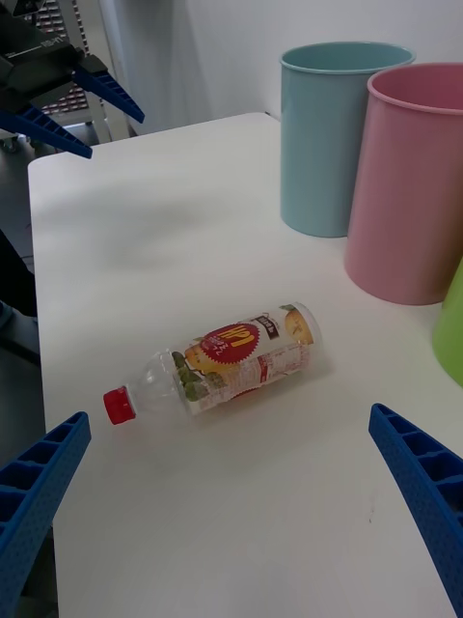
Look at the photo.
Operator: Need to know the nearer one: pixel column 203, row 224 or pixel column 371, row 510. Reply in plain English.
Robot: Pixel column 371, row 510 is closer to the camera.
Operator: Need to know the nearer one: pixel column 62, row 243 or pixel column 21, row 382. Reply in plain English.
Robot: Pixel column 62, row 243 is closer to the camera.
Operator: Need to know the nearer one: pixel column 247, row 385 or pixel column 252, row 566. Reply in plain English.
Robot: Pixel column 252, row 566 is closer to the camera.
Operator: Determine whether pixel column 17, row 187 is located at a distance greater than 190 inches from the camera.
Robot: no
